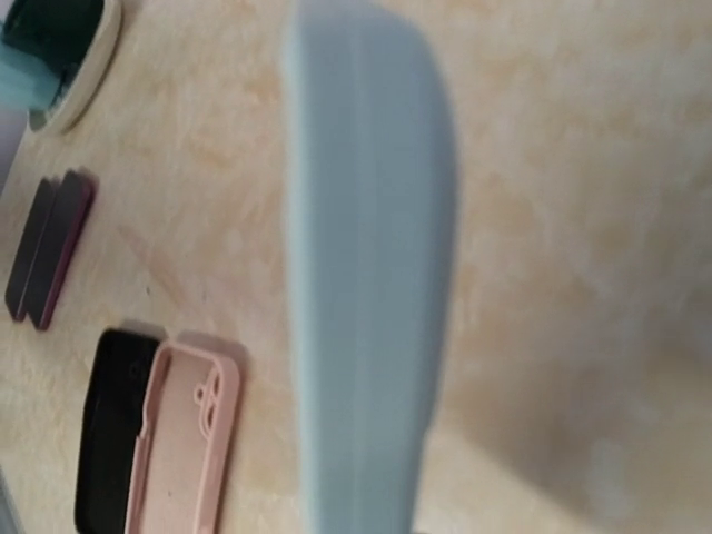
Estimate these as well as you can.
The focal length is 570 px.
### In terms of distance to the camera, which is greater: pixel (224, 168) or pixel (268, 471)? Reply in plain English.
Pixel (224, 168) sits farther back.

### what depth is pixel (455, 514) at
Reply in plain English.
It's 195 mm away.

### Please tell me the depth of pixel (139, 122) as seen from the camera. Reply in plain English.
Estimated at 443 mm.

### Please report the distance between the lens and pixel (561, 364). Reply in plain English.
183 mm, roughly.

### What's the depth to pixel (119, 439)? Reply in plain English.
I'd say 350 mm.

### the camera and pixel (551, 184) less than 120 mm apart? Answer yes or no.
No

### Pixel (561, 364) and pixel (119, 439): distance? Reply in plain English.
Just about 290 mm.

